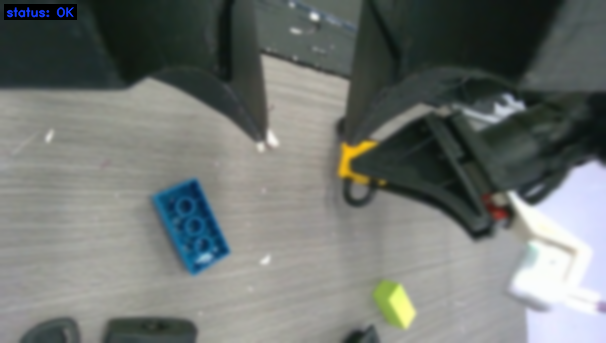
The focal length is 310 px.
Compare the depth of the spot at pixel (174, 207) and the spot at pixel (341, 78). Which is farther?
spot at pixel (341, 78)
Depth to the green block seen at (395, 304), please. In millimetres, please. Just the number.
341
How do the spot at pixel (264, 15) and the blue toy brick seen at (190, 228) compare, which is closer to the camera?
blue toy brick seen at (190, 228)
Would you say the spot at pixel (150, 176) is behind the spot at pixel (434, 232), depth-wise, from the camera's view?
No.
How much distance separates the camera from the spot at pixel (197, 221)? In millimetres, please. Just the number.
229
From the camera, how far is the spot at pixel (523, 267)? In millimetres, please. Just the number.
195
